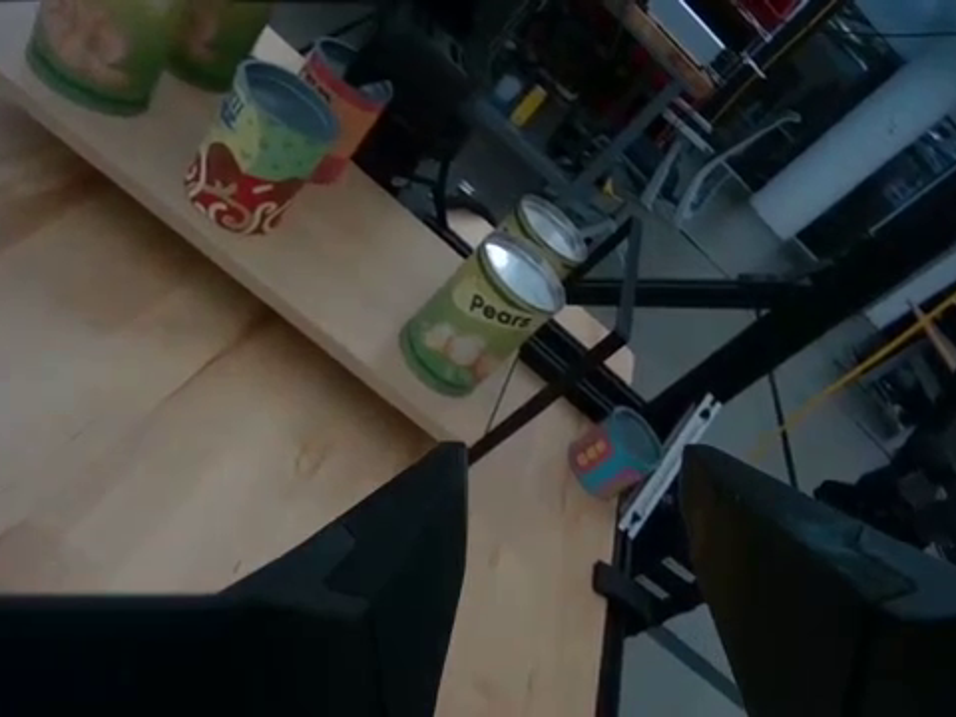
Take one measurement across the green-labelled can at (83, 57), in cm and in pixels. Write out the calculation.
Physical size ≈ 7.8 cm
Endpoints: (26, 57), (166, 57)
Apparent size = 166 − 26 = 140 px
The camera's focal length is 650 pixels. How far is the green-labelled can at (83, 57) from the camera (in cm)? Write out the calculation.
Distance from the camera = focal length × physical size / apparent size = 650 × 7.8 / 140 = 36.2 cm
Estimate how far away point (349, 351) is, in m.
0.420
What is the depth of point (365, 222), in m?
0.517
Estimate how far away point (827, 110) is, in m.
4.512
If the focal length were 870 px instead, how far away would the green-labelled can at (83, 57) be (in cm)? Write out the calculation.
Distance from the camera = focal length × physical size / apparent size = 870 × 7.8 / 140 = 48.5 cm
